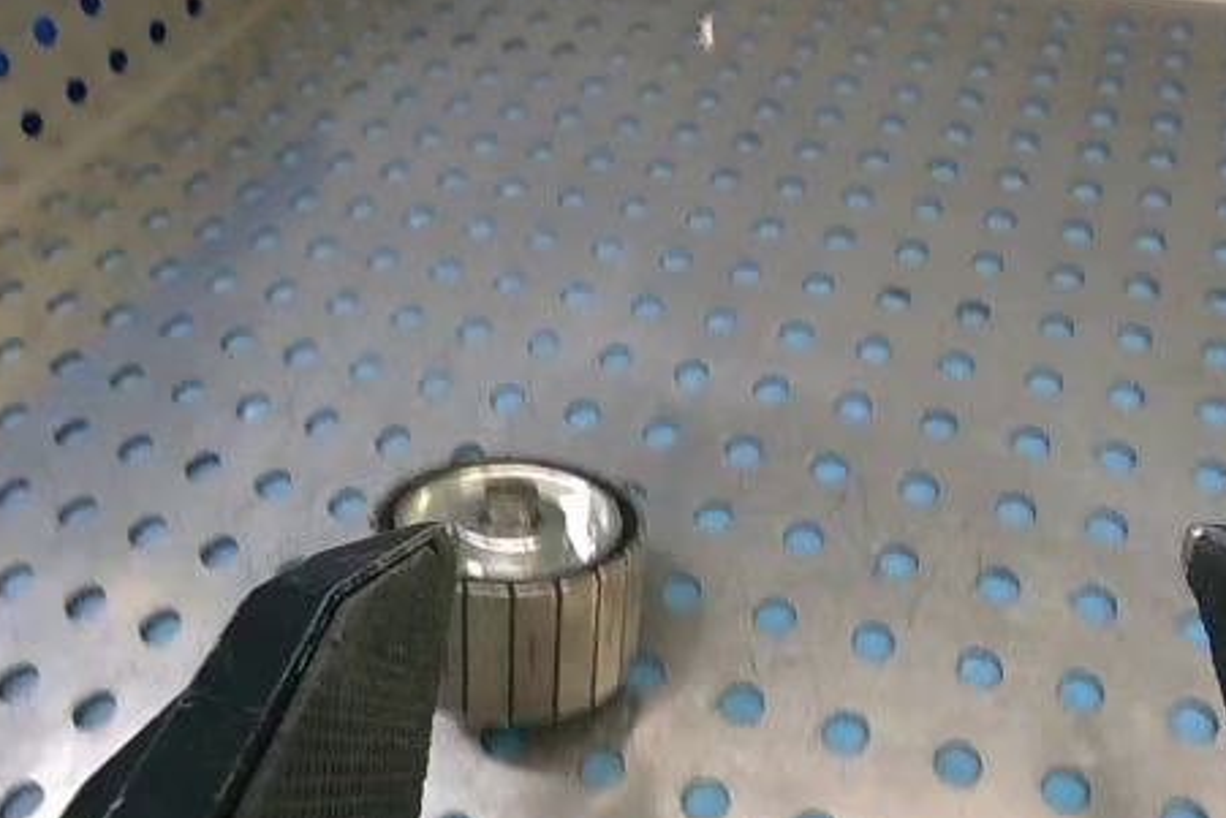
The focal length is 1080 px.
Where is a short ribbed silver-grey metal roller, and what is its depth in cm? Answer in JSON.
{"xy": [547, 591], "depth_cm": 13.9}
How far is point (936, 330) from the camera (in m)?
0.202
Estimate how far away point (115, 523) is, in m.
0.184
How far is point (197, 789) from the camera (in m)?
0.062
